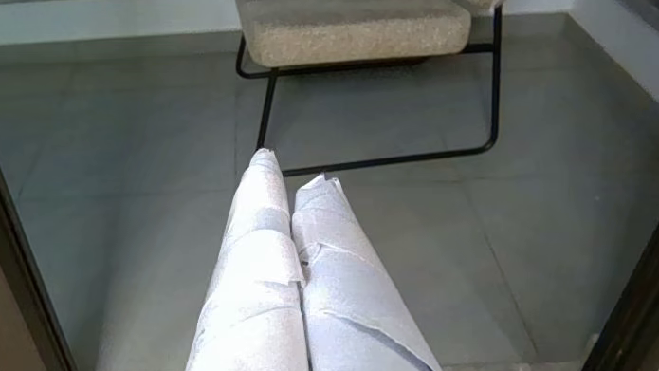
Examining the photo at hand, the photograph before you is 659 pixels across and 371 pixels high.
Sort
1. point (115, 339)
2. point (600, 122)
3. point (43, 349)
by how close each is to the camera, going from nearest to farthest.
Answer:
point (43, 349) → point (115, 339) → point (600, 122)

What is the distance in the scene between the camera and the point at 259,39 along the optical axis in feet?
4.812

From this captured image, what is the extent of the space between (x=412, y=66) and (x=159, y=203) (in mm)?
1005

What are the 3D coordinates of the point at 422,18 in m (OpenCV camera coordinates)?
(0.209, -0.388, 1.543)

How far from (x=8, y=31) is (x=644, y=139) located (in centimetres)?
210.5

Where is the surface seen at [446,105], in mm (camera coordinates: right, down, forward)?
(343, -237, 1984)

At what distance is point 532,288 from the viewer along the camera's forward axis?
1.423 metres

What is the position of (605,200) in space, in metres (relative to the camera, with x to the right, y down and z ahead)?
(0.682, 0.044, 1.669)

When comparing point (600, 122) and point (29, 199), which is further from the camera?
point (600, 122)

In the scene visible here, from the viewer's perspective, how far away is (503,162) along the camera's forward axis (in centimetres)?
177.3

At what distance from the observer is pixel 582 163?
70.31 inches

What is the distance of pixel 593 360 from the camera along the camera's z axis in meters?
1.134

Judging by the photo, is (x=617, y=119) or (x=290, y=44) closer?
(x=290, y=44)

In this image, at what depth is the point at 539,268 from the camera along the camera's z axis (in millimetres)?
1471

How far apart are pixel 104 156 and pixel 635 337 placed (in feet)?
4.495

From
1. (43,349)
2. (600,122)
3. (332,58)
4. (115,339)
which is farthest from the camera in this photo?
(600,122)

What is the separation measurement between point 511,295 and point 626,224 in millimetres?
398

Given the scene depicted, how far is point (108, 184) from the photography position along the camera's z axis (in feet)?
5.362

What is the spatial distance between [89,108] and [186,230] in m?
0.678

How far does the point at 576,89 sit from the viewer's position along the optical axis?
2079 millimetres

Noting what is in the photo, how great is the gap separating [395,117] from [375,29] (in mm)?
459

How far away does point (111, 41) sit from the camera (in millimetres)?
2236

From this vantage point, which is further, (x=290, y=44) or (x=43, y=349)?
(x=290, y=44)
